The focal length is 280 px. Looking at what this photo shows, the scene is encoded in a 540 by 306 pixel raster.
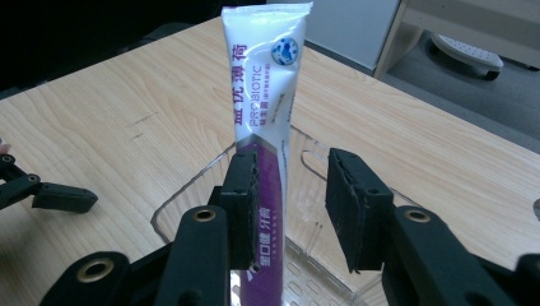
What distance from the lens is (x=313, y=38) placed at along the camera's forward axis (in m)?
1.502

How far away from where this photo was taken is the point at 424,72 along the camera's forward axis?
4.994ft

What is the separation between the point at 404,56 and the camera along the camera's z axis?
161.9 cm

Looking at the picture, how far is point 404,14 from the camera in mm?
1175

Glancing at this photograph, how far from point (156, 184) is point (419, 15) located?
4.225ft

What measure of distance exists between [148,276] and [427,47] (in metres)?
2.045

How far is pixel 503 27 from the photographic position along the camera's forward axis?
0.997m

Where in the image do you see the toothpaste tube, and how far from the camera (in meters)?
(265, 115), 0.133 meters

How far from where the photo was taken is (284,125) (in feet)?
0.471

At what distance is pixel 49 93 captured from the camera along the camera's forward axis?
34.7 cm

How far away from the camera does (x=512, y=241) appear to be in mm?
247

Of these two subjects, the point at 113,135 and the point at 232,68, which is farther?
the point at 113,135

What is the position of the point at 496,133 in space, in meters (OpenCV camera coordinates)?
(1.013, -0.087, 1.228)

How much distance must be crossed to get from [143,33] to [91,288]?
1.670 m

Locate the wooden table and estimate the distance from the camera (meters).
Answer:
(115,120), 0.321 meters

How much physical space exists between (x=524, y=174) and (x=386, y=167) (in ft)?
0.499

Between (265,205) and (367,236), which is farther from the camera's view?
(265,205)

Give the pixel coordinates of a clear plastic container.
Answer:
(306, 254)

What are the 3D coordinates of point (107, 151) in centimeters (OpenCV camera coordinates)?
(-17.1, -0.2, 29.0)

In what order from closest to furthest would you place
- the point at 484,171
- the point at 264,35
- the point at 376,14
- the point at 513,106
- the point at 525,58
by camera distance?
1. the point at 264,35
2. the point at 484,171
3. the point at 525,58
4. the point at 376,14
5. the point at 513,106
